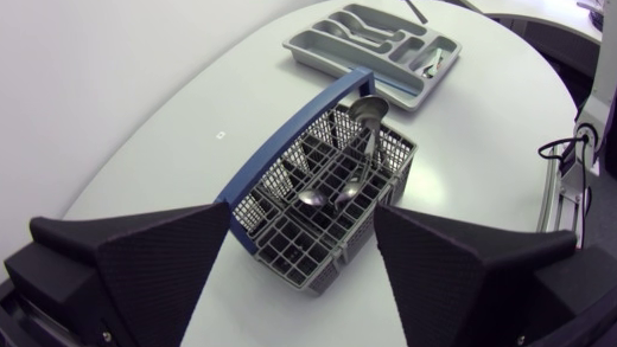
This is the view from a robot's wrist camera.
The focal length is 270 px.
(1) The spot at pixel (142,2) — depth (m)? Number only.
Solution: 0.468
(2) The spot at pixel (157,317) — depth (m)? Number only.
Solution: 0.057
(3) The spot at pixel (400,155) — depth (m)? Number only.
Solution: 0.326
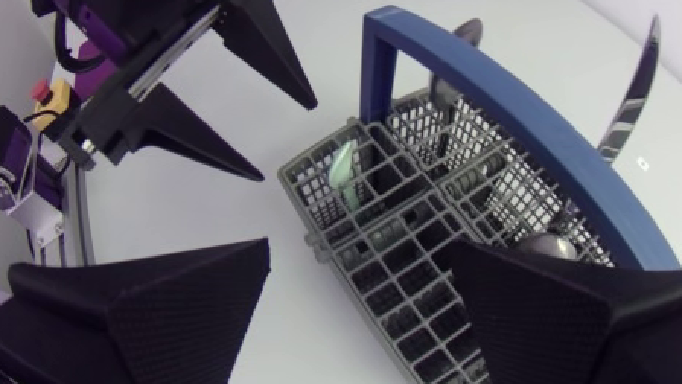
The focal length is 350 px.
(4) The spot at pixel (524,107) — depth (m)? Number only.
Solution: 0.096
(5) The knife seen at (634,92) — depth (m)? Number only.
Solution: 0.106
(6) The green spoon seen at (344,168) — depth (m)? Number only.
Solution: 0.193
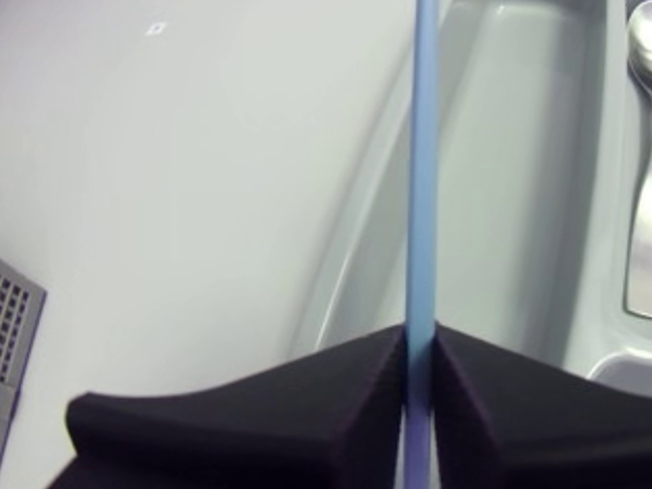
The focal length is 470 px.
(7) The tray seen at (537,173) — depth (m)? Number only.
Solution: 0.201
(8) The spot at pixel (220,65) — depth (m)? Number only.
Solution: 0.301
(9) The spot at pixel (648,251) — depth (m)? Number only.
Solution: 0.168
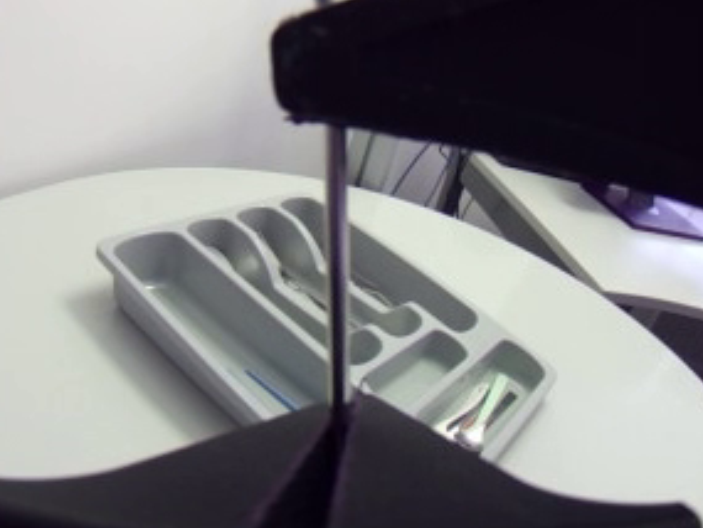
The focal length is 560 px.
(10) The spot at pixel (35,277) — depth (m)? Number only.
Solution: 0.481
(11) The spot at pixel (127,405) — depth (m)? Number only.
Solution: 0.392
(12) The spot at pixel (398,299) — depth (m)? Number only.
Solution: 0.595
